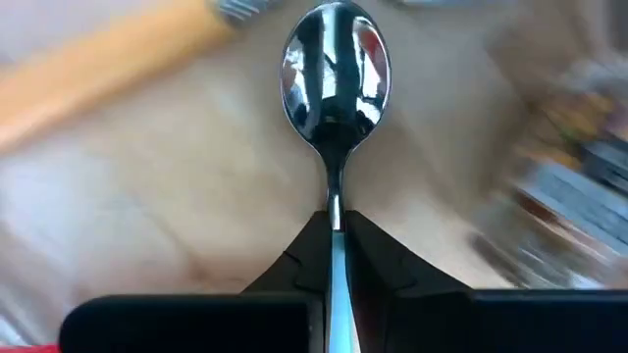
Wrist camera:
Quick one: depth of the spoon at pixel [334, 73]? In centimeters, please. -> About 8.8 centimeters.
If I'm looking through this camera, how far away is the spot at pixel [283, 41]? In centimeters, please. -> About 9.0 centimeters.
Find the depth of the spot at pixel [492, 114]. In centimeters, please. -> About 9.4 centimeters.
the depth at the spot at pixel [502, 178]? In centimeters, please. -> About 9.8 centimeters.
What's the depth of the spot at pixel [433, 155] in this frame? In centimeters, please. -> About 9.8 centimeters.
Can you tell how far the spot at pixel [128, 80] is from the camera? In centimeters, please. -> About 9.0 centimeters.
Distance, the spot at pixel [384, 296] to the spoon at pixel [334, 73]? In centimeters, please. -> About 5.8 centimeters.
